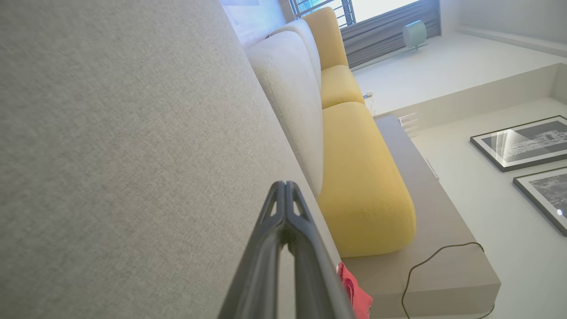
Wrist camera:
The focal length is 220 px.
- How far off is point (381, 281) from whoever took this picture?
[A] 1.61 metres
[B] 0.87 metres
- B
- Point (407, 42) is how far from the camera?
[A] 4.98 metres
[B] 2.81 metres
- B
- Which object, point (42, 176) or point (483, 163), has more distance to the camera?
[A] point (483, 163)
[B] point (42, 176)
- A
